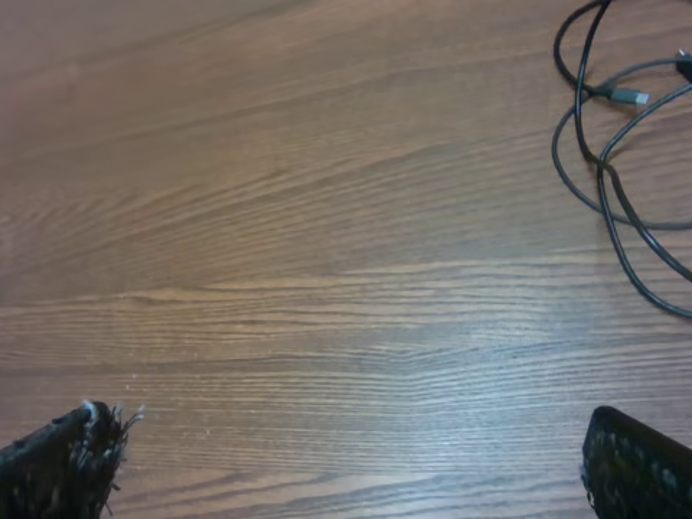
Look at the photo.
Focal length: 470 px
What distance separates the surface at (189, 23) from the camera, in millimeters?
629 millimetres.
Please tell me the depth of the surface at (214, 446) as seen from the camera. Give it in millimeters.
387 millimetres.
If you measured from the camera, would the surface at (642, 460) or the surface at (320, 480) be closer?
The surface at (642, 460).
How far is the surface at (622, 41) from me, looking through this camera, in millimeters?
421 millimetres.
Compare the depth of the surface at (286, 98) and the surface at (433, 273). Which is farther?
The surface at (286, 98).
